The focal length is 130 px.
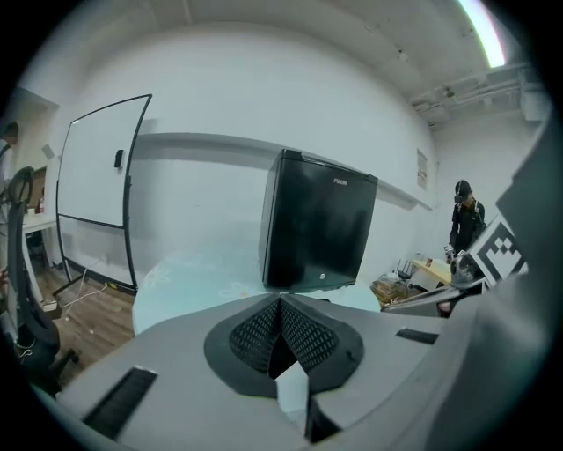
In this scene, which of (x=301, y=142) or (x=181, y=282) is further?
(x=301, y=142)

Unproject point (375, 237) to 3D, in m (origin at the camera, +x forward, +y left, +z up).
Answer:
(1.355, -1.102, -0.134)

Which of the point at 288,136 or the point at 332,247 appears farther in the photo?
the point at 288,136

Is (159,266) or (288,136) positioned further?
(288,136)

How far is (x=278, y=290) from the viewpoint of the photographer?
1.449 ft

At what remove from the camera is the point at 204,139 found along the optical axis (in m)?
0.767

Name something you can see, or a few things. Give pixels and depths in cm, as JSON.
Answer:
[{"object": "black cabinet", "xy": [318, 224], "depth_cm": 41.4}]

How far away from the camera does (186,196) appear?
85.8 cm

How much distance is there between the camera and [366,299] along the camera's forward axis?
1.406 ft

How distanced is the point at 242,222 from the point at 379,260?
170.1 centimetres

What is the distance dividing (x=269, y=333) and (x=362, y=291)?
0.569 m

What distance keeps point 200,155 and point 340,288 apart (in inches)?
47.31

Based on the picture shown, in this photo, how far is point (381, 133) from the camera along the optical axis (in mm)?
1001

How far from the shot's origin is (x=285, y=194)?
1.247 ft

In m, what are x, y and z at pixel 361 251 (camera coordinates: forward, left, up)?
(0.485, -0.330, -0.104)

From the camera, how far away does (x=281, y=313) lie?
9.6 cm

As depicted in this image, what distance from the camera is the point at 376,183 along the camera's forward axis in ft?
1.476

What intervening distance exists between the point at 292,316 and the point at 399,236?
218.0 centimetres
